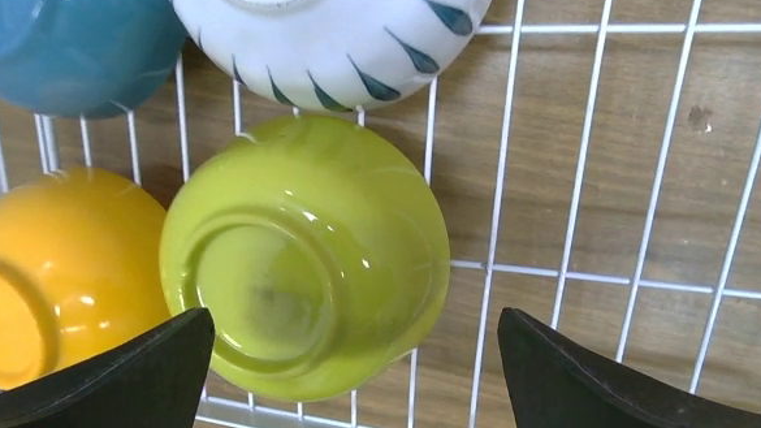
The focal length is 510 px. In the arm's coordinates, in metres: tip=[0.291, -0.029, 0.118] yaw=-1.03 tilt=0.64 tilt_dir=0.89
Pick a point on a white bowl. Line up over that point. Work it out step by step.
White bowl: at (324, 24)
Where the gripper would land: (364, 307)
Gap right in the image ≈ -0.009 m
Gap up in the image ≈ 0.082 m
Image right, in the arm's axes = (cos(yaw), sin(yaw)) = (cos(-1.03), sin(-1.03)) = (0.515, -0.857)
Image up, in the arm's axes = (-sin(yaw), cos(yaw)) = (0.857, 0.515)
Move = gap right × image right + gap up × image up = -0.009 × (0.515, -0.857) + 0.082 × (0.857, 0.515) = (0.066, 0.050) m
New position = tip + move = (0.291, -0.029) + (0.066, 0.050) = (0.357, 0.021) m
Length of the move = √(0.066² + 0.050²) = 0.083 m
Lined up already (within 0.02 m)? 0.083 ≥ 0.02, so no
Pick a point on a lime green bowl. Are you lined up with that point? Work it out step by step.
Lime green bowl: at (307, 234)
Where the gripper would land: (364, 307)
Gap right in the image ≈ -0.016 m
Gap up in the image ≈ 0.024 m
Image right, in the arm's axes = (cos(yaw), sin(yaw)) = (cos(-1.03), sin(-1.03)) = (0.515, -0.857)
Image up, in the arm's axes = (-sin(yaw), cos(yaw)) = (0.857, 0.515)
Move = gap right × image right + gap up × image up = -0.016 × (0.515, -0.857) + 0.024 × (0.857, 0.515) = (0.012, 0.026) m
New position = tip + move = (0.291, -0.029) + (0.012, 0.026) = (0.303, -0.003) m
Length of the move = √(0.012² + 0.026²) = 0.029 m
Lined up (within 0.02 m)? 0.029 ≥ 0.02, so no
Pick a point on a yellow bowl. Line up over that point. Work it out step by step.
Yellow bowl: at (57, 284)
Where the gripper would land: (364, 307)
Gap right in the image ≈ -0.120 m
Gap up in the image ≈ -0.003 m
Image right, in the arm's axes = (cos(yaw), sin(yaw)) = (cos(-1.03), sin(-1.03)) = (0.515, -0.857)
Image up, in the arm's axes = (-sin(yaw), cos(yaw)) = (0.857, 0.515)
Move = gap right × image right + gap up × image up = -0.120 × (0.515, -0.857) + (-0.003) × (0.857, 0.515) = (-0.064, 0.101) m
New position = tip + move = (0.291, -0.029) + (-0.064, 0.101) = (0.227, 0.072) m
Length of the move = √((-0.064)² + 0.101²) = 0.120 m
Lined up already (within 0.02 m)? 0.120 ≥ 0.02, so no
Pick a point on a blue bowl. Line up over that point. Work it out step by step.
Blue bowl: at (69, 30)
Where the gripper would land: (364, 307)
Gap right in the image ≈ -0.105 m
Gap up in the image ≈ 0.086 m
Image right, in the arm's axes = (cos(yaw), sin(yaw)) = (cos(-1.03), sin(-1.03)) = (0.515, -0.857)
Image up, in the arm's axes = (-sin(yaw), cos(yaw)) = (0.857, 0.515)
Move = gap right × image right + gap up × image up = -0.105 × (0.515, -0.857) + 0.086 × (0.857, 0.515) = (0.020, 0.134) m
New position = tip + move = (0.291, -0.029) + (0.020, 0.134) = (0.311, 0.105) m
Length of the move = √(0.020² + 0.134²) = 0.135 m
Lined up already (within 0.02 m)? 0.135 ≥ 0.02, so no
